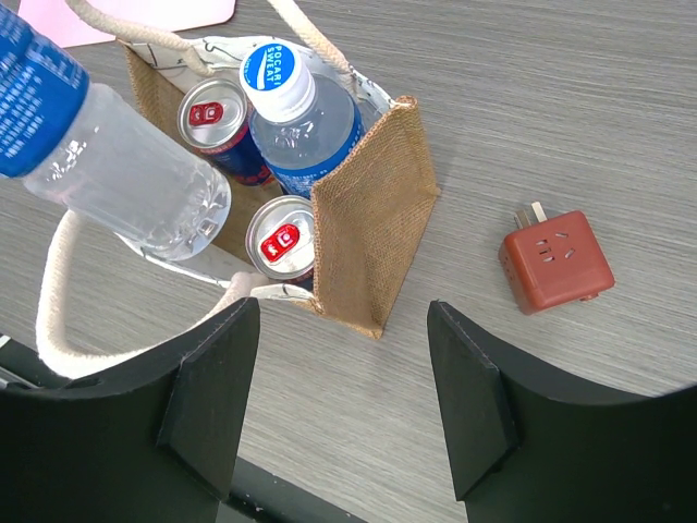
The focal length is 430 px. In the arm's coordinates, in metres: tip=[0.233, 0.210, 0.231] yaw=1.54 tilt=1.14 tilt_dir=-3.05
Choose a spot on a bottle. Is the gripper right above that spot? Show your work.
Bottle: pixel (81, 149)
Spot straight below the gripper: (412, 345)
Error right in the image ≈ -0.120 m
Error up in the image ≈ 0.074 m
Image right, in the arm's axes = (cos(yaw), sin(yaw)) = (cos(1.54), sin(1.54)) = (0.031, 1.000)
Image up, in the arm's axes = (-sin(yaw), cos(yaw)) = (-1.000, 0.031)
Move = error right × image right + error up × image up = -0.120 × (0.031, 1.000) + 0.074 × (-1.000, 0.031) = (-0.078, -0.118) m
Target = tip + move = (0.233, 0.210) + (-0.078, -0.118) = (0.155, 0.092) m
Length of the move = √((-0.078)² + (-0.118)²) = 0.141 m
Lined up (within 0.02 m)? 0.141 ≥ 0.02, so no
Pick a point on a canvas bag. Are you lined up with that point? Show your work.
Canvas bag: pixel (374, 204)
Spot straight below the gripper: (412, 345)
Error right in the image ≈ -0.013 m
Error up in the image ≈ 0.089 m
Image right, in the arm's axes = (cos(yaw), sin(yaw)) = (cos(1.54), sin(1.54)) = (0.031, 1.000)
Image up, in the arm's axes = (-sin(yaw), cos(yaw)) = (-1.000, 0.031)
Move = error right × image right + error up × image up = -0.013 × (0.031, 1.000) + 0.089 × (-1.000, 0.031) = (-0.089, -0.010) m
Target = tip + move = (0.233, 0.210) + (-0.089, -0.010) = (0.144, 0.200) m
Length of the move = √((-0.089)² + (-0.010)²) = 0.090 m
Lined up (within 0.02 m)? 0.090 ≥ 0.02, so no
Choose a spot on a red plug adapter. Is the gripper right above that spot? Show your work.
Red plug adapter: pixel (552, 260)
Spot straight below the gripper: (412, 345)
Error right in the image ≈ 0.101 m
Error up in the image ≈ 0.052 m
Image right, in the arm's axes = (cos(yaw), sin(yaw)) = (cos(1.54), sin(1.54)) = (0.031, 1.000)
Image up, in the arm's axes = (-sin(yaw), cos(yaw)) = (-1.000, 0.031)
Move = error right × image right + error up × image up = 0.101 × (0.031, 1.000) + 0.052 × (-1.000, 0.031) = (-0.049, 0.103) m
Target = tip + move = (0.233, 0.210) + (-0.049, 0.103) = (0.184, 0.313) m
Length of the move = √((-0.049)² + 0.103²) = 0.114 m
Lined up (within 0.02 m)? 0.114 ≥ 0.02, so no
